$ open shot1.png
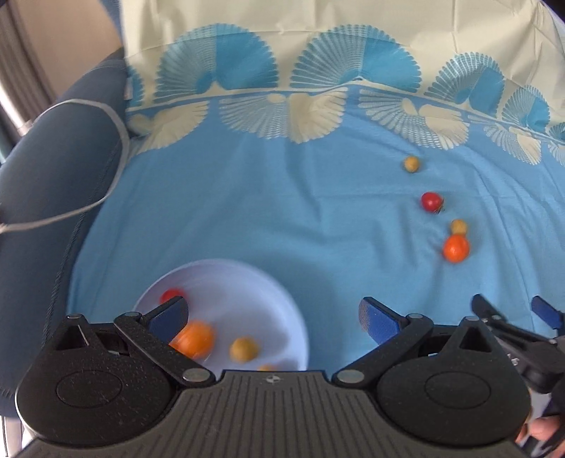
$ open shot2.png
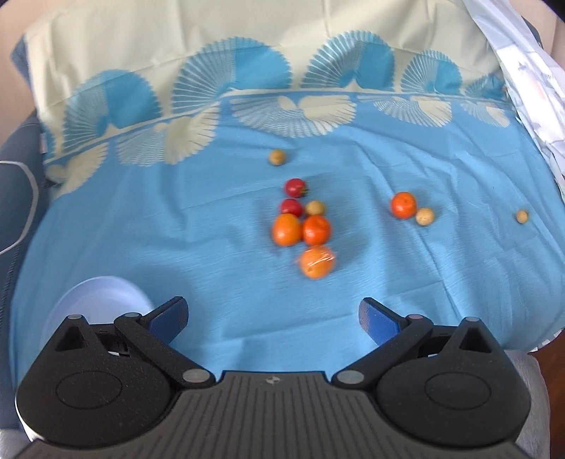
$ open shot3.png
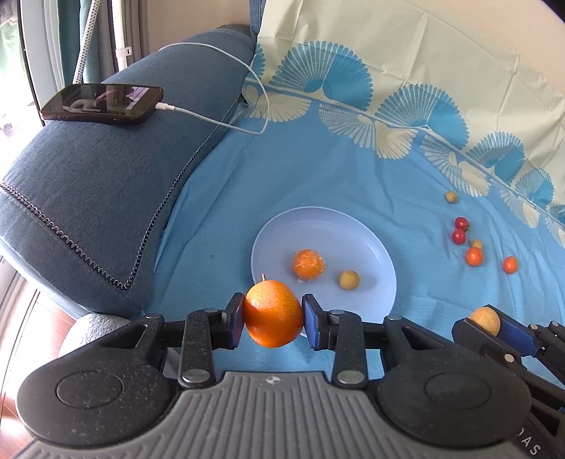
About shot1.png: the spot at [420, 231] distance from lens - 31.6 centimeters
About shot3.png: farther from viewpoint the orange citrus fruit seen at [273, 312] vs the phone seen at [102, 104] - the phone
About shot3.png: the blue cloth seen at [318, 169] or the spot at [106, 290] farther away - the blue cloth seen at [318, 169]
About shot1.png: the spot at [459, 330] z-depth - 7.5 centimeters
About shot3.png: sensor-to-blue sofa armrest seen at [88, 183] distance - 19.8 centimeters
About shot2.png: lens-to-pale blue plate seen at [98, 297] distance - 28.3 centimeters
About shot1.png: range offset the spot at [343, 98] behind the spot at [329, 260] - 13.5 centimeters
